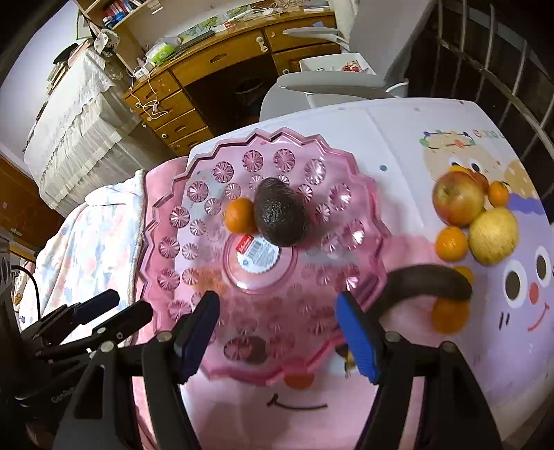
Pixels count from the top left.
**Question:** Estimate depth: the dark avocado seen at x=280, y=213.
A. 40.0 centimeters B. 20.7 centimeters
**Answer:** B

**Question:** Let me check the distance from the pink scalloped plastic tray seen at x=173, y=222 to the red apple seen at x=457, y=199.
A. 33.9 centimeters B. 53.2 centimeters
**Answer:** A

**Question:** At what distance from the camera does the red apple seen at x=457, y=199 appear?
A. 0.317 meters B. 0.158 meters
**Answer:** B

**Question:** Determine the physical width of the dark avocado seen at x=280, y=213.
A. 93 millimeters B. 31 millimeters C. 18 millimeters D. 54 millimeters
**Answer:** D

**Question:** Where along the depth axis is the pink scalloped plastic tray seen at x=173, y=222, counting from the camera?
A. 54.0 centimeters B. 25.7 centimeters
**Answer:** B

